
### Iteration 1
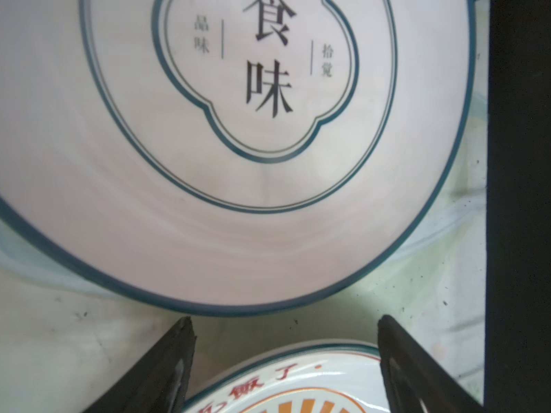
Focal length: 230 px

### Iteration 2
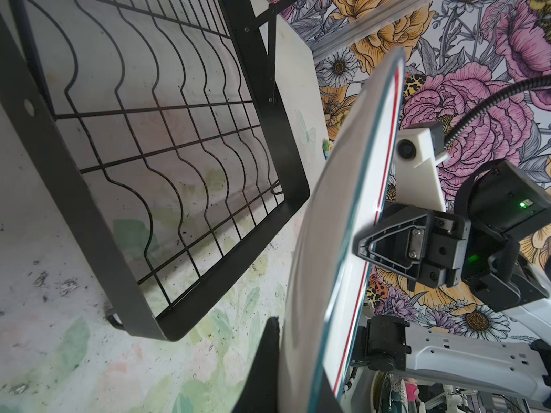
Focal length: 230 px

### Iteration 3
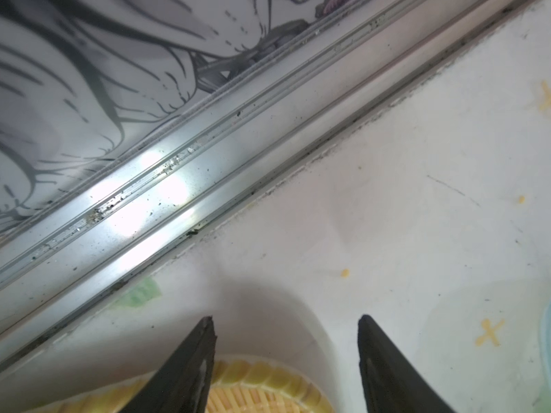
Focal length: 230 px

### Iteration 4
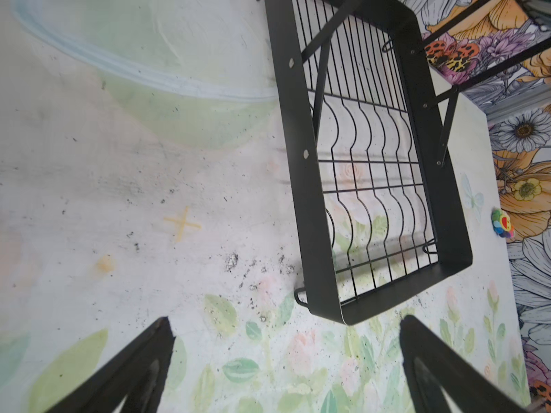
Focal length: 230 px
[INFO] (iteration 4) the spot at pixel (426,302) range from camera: 37.9 centimetres.
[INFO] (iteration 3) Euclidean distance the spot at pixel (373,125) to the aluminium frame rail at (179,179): 11.6 centimetres.
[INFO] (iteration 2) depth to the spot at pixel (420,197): 23.3 centimetres.
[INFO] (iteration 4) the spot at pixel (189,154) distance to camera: 23.6 centimetres.
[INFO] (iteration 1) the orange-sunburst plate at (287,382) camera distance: 11.3 centimetres.
